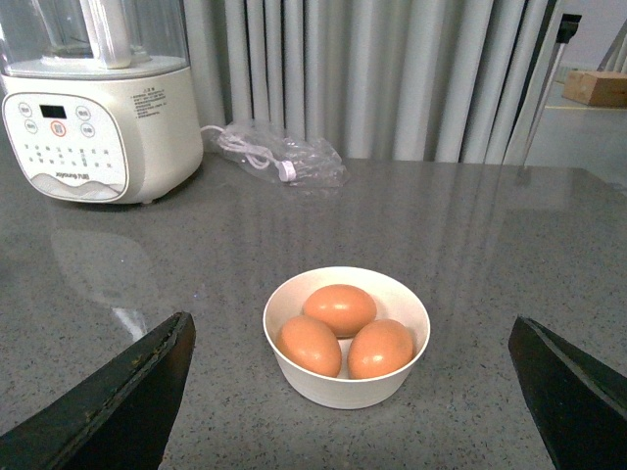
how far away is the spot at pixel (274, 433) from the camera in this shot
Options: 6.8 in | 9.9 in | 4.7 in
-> 9.9 in
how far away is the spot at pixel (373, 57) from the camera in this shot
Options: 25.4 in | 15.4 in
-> 25.4 in
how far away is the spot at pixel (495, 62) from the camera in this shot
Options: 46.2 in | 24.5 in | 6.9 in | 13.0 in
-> 24.5 in
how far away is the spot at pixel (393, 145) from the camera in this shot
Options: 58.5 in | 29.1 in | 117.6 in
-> 29.1 in
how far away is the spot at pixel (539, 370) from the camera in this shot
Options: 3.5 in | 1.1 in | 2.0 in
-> 3.5 in
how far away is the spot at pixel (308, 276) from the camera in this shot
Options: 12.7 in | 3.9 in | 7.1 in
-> 12.7 in
